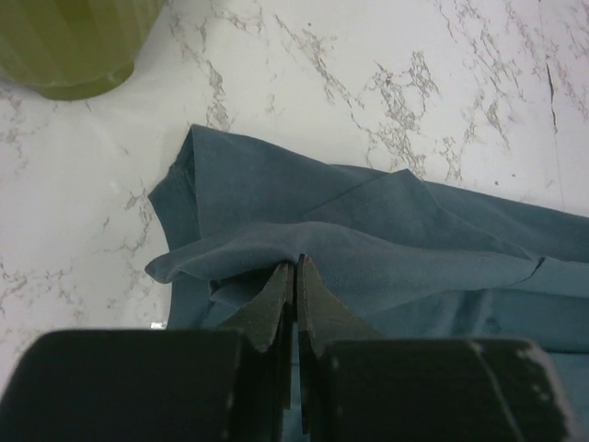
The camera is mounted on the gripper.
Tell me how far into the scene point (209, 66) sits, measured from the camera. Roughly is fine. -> Looks like 29 centimeters.
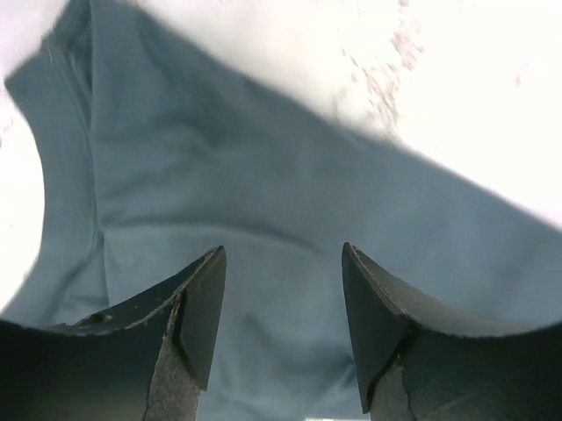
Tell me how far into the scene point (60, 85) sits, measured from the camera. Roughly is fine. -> Looks like 16 centimeters.
